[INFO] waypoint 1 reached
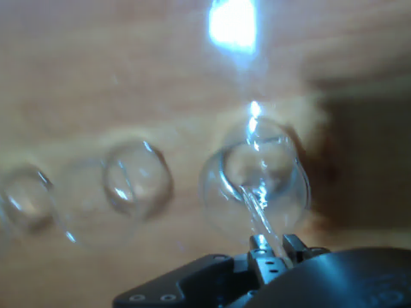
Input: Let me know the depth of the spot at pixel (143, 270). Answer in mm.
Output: 460 mm.
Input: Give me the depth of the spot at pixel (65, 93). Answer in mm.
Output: 419 mm.
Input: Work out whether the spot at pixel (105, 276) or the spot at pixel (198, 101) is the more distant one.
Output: The spot at pixel (105, 276).
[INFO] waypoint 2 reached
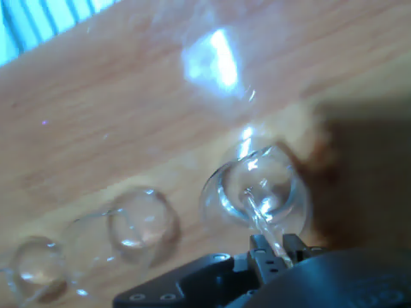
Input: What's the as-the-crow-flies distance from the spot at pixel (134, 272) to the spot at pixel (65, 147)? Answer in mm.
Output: 151 mm.
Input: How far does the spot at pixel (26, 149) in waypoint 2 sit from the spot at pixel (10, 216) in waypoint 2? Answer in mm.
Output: 71 mm.
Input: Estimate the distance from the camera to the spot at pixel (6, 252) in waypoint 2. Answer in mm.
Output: 405 mm.
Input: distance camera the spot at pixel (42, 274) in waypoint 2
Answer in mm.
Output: 406 mm.
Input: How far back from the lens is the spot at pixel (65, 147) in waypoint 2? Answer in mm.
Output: 410 mm.
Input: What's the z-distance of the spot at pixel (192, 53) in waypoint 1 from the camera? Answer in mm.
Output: 386 mm.
